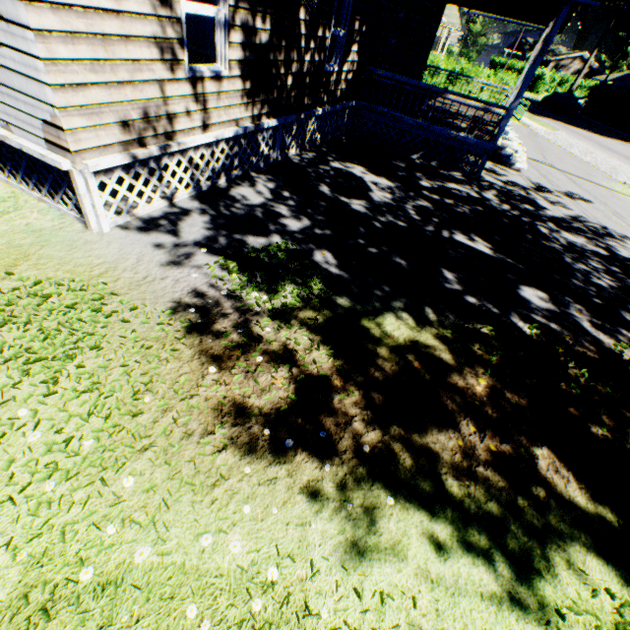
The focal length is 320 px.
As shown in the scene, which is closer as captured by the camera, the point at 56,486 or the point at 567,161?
the point at 56,486

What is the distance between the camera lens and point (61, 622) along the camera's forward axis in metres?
2.04

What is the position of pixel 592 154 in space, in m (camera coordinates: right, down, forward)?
(16.41, -9.53, 18.66)

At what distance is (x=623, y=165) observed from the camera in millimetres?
17984

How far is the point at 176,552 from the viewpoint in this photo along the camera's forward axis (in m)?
2.39

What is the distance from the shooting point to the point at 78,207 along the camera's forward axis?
5.32 metres

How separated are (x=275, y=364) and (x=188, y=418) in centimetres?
111

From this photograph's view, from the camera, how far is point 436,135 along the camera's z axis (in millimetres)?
10656

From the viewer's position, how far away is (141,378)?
334cm

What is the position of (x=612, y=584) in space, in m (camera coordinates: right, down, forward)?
(2.63, 2.38, 2.79)

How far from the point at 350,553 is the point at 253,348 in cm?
228

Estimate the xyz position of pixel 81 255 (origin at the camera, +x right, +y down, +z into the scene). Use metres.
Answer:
(-3.34, -0.85, 4.50)

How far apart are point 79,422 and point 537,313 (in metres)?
6.79

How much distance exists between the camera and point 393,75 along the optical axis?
10.2m

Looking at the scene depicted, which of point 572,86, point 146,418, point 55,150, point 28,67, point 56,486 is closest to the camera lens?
point 56,486

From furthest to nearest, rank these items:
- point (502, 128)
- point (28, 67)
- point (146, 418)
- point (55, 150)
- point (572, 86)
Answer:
point (572, 86) > point (502, 128) > point (55, 150) > point (28, 67) > point (146, 418)

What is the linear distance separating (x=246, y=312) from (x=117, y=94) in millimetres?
3393

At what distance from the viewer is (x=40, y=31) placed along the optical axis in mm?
3299

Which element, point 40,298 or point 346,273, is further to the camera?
point 346,273

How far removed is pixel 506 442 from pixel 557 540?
3.06 ft

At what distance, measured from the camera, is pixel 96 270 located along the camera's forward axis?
14.3 ft

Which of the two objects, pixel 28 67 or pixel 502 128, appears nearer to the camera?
pixel 28 67

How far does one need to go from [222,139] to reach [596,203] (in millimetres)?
13152
